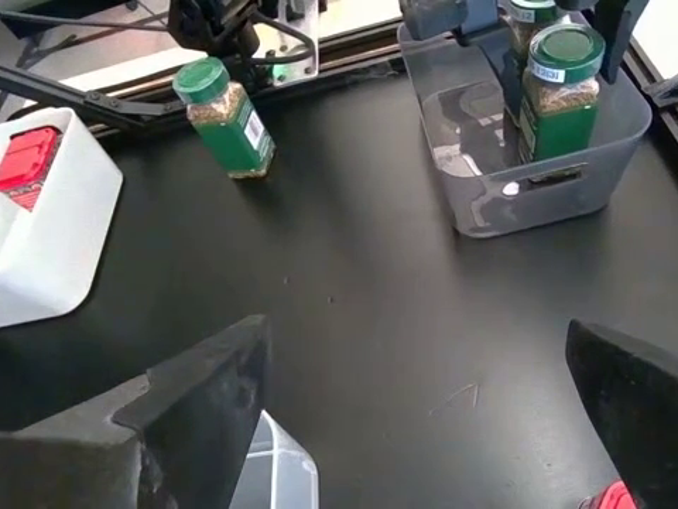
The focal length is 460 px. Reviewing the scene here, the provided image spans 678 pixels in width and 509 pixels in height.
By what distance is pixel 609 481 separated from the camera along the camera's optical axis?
0.797 ft

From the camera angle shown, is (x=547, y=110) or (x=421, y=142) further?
(x=421, y=142)

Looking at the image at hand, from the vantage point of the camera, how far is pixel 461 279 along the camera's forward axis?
337 millimetres

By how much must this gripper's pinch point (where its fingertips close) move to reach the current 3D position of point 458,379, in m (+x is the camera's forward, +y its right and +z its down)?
(0.191, 0.060, 0.064)

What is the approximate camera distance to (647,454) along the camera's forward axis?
75mm

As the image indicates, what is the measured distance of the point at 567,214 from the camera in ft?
1.069

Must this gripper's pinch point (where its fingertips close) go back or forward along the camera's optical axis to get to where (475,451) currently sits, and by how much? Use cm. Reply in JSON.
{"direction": "forward", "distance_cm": 16.5}

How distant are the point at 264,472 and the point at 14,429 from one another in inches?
8.76

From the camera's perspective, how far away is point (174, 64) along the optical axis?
23.71 inches

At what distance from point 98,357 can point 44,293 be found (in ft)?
0.228

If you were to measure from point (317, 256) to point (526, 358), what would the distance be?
183 millimetres

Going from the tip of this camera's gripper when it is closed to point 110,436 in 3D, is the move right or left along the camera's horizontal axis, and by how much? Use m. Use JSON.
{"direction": "left", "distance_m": 0.048}

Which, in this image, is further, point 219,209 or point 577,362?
point 219,209

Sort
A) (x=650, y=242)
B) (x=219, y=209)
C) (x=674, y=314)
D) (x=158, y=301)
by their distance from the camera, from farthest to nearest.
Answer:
1. (x=219, y=209)
2. (x=158, y=301)
3. (x=650, y=242)
4. (x=674, y=314)

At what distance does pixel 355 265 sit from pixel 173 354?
0.162 meters

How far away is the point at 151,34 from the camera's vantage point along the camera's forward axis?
2.275ft

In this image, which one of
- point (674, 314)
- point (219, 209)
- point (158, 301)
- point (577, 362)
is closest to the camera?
point (577, 362)

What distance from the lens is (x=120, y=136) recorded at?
54.6cm

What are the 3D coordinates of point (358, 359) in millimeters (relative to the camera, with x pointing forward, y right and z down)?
(328, 14, 75)

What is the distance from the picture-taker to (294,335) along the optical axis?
354 millimetres

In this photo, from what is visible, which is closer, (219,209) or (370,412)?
(370,412)

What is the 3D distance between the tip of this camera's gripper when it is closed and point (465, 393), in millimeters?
208

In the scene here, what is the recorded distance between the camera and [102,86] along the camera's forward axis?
24.87 inches

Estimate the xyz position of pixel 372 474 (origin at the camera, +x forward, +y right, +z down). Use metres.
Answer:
(0.284, 0.021, 0.138)

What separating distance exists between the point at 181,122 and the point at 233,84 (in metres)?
0.156

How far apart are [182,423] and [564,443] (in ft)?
0.856

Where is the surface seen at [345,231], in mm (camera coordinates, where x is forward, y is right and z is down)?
(393, 7, -20)
